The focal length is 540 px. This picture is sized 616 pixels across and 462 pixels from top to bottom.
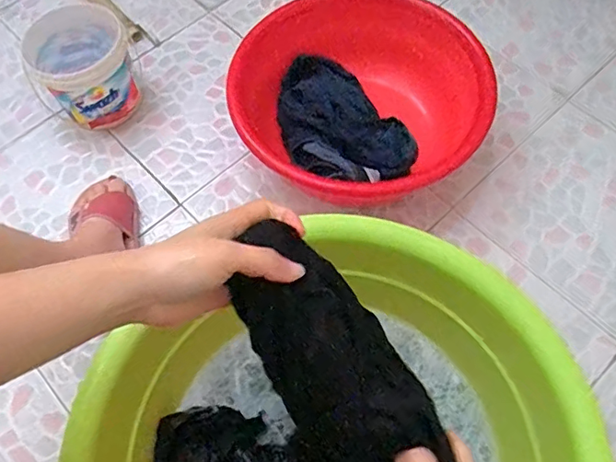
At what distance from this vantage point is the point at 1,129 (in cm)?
92.2

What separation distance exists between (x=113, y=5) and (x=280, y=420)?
810 mm

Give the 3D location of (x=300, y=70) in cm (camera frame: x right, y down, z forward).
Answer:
(-1.1, -24.6, 83.3)

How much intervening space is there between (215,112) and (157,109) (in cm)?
9.8

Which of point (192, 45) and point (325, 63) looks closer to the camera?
point (325, 63)

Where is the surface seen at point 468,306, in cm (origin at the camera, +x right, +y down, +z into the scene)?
(17.4, 8.2, 58.9)

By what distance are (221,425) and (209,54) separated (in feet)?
2.110

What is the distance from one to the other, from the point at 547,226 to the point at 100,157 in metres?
0.697

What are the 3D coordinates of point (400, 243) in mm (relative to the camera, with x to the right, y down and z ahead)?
(103, 14, 602)

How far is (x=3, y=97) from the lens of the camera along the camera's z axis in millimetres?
961

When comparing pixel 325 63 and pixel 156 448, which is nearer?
pixel 156 448

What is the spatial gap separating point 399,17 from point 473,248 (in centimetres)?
36.0

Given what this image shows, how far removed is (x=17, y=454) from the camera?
0.687 m

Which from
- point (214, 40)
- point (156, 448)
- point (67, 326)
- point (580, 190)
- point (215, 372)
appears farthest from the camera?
point (214, 40)

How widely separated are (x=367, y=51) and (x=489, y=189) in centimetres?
28.0

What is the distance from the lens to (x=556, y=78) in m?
0.886

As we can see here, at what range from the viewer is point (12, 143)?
0.901 meters

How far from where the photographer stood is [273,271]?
0.385 metres

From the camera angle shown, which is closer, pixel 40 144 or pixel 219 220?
pixel 219 220

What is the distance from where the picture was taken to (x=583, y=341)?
28.06 inches

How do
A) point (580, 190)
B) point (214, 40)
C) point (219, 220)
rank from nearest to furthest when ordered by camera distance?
1. point (219, 220)
2. point (580, 190)
3. point (214, 40)

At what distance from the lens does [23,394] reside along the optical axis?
2.400 ft

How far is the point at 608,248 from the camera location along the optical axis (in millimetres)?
756
